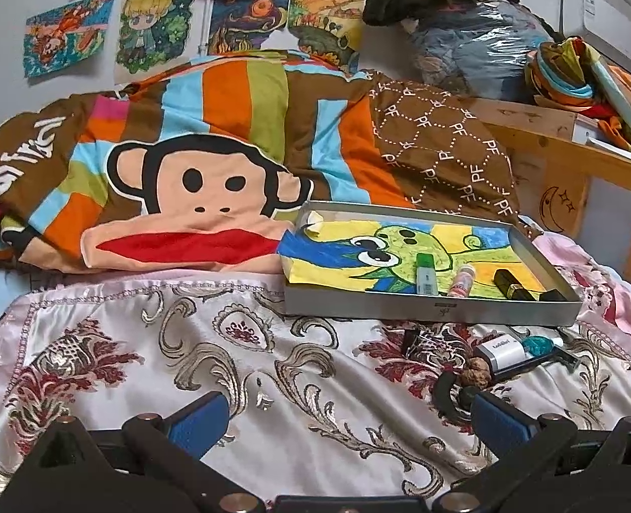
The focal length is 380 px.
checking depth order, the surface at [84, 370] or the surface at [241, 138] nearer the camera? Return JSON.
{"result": "surface at [84, 370]"}
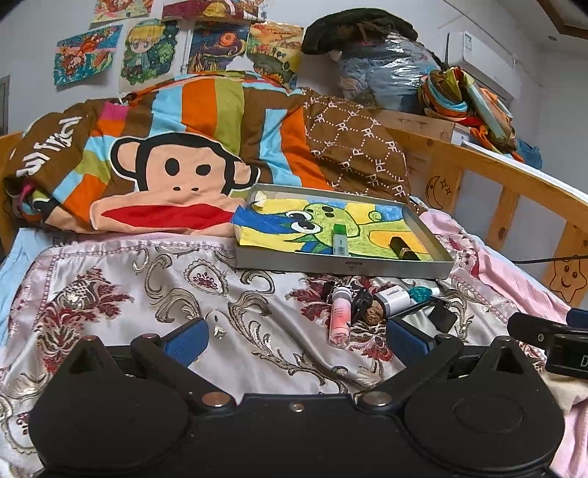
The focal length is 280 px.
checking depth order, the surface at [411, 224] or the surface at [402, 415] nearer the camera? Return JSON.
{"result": "surface at [402, 415]"}
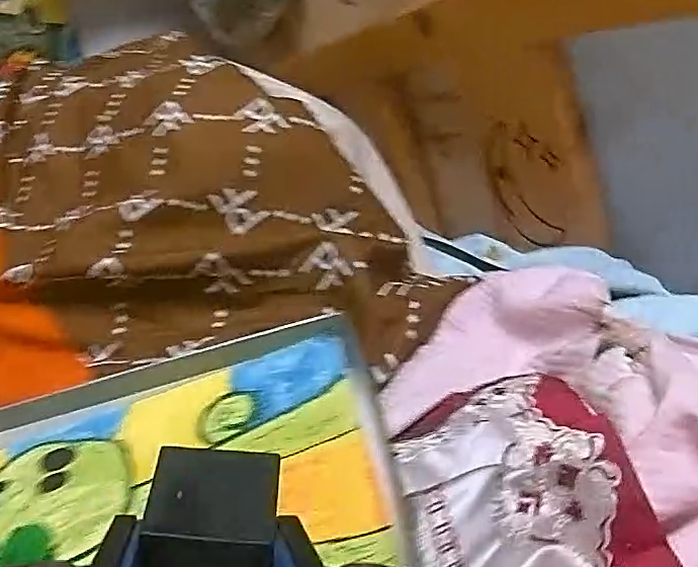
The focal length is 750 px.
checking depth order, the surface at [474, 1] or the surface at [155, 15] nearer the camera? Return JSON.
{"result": "surface at [474, 1]"}
